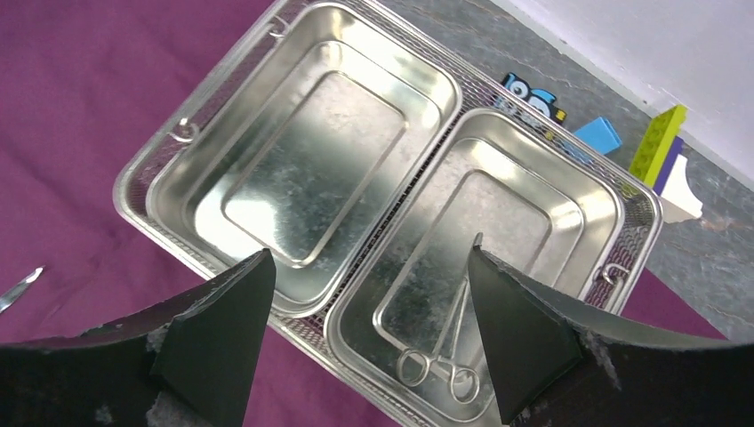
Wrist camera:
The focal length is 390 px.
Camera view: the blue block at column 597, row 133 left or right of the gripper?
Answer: Right, I think.
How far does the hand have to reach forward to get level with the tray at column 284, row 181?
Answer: About 15.5 cm along the axis.
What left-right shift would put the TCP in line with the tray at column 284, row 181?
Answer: Roughly 7.9 cm to the left for the tray at column 284, row 181.
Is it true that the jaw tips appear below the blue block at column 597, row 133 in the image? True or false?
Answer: True.
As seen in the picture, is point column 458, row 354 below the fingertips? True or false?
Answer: True.
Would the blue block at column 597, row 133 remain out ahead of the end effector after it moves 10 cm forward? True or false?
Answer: true
